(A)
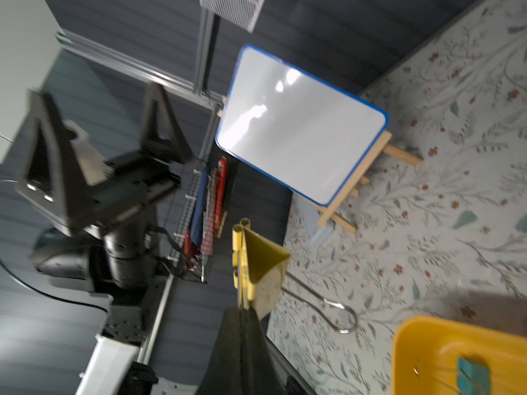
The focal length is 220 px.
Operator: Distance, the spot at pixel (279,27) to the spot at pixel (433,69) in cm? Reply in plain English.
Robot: I'd say 33.1 centimetres.
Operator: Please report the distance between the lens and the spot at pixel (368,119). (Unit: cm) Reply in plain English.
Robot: It's about 40.4 centimetres away.
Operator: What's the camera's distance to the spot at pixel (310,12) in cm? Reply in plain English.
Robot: I'd estimate 48.6 centimetres.
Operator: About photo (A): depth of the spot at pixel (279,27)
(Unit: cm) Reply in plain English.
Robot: That's 52.4 centimetres.
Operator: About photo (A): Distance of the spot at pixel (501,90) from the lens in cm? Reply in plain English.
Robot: The camera is 34.7 centimetres from the spot at pixel (501,90).
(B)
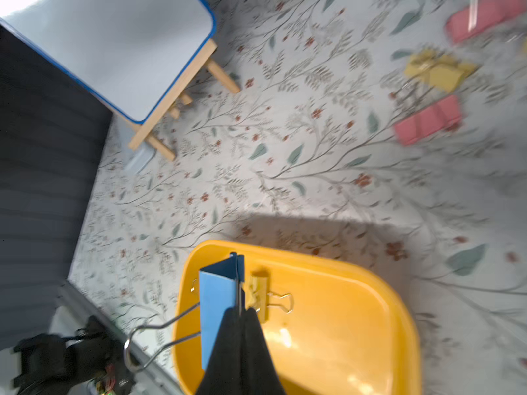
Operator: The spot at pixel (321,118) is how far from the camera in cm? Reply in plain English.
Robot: I'd estimate 30.3 centimetres.
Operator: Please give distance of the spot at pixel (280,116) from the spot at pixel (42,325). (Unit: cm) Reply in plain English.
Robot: The distance is about 80.6 centimetres.
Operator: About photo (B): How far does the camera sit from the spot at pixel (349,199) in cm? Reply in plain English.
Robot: Around 26.7 centimetres.
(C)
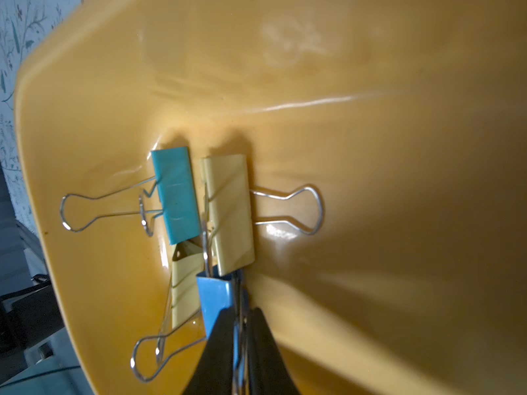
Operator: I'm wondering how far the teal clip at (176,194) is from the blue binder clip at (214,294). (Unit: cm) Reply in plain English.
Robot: Looks like 5.2 centimetres.
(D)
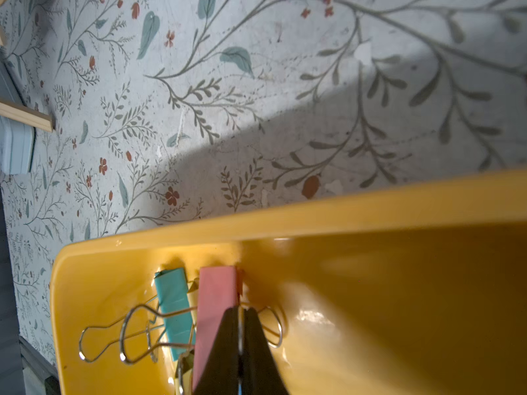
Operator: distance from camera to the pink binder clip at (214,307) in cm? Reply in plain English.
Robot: The camera is 10.0 centimetres from the pink binder clip at (214,307).
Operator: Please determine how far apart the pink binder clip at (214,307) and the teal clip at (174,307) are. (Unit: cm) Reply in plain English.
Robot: Around 5.8 centimetres.
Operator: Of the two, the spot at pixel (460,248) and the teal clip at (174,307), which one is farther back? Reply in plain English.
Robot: The farther one is the teal clip at (174,307).
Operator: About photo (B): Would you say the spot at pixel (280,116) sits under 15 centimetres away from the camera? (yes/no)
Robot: no
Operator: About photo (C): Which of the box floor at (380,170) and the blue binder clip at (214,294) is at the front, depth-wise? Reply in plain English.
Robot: That would be the box floor.
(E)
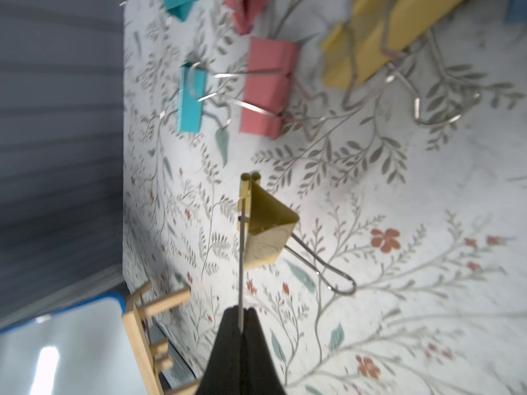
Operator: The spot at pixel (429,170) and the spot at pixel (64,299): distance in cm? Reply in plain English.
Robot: Close to 86.6 centimetres.
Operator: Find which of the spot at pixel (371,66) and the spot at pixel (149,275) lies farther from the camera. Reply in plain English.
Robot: I'd go with the spot at pixel (149,275).
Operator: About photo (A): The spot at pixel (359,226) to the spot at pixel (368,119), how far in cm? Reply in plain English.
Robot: About 22.7 centimetres.
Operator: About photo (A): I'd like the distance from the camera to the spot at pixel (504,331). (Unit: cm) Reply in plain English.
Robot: Roughly 28.3 centimetres.
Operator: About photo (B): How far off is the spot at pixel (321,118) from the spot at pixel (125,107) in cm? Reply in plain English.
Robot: Estimated: 31.5 centimetres.
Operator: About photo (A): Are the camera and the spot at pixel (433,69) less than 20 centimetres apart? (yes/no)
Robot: no
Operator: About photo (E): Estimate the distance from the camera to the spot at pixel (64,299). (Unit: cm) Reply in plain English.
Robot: It's about 59.6 centimetres away.
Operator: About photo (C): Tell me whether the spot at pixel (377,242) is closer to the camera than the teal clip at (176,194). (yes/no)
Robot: yes
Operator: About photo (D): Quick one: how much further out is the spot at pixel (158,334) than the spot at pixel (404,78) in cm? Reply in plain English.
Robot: 7.8 centimetres.
